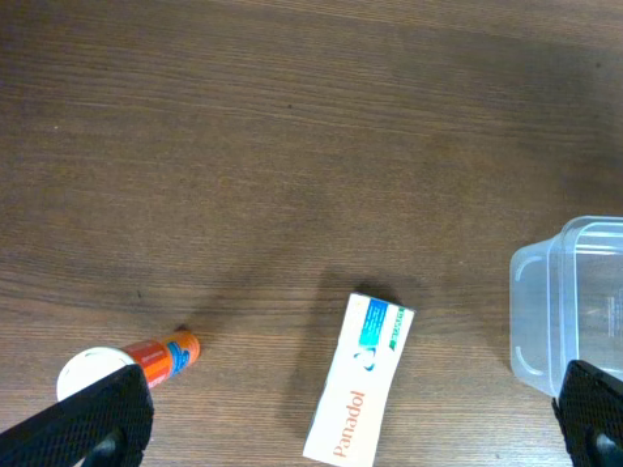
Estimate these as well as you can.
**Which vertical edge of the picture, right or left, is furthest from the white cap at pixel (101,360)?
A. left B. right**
B.

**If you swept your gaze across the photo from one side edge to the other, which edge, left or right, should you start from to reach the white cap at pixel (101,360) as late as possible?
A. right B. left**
A.

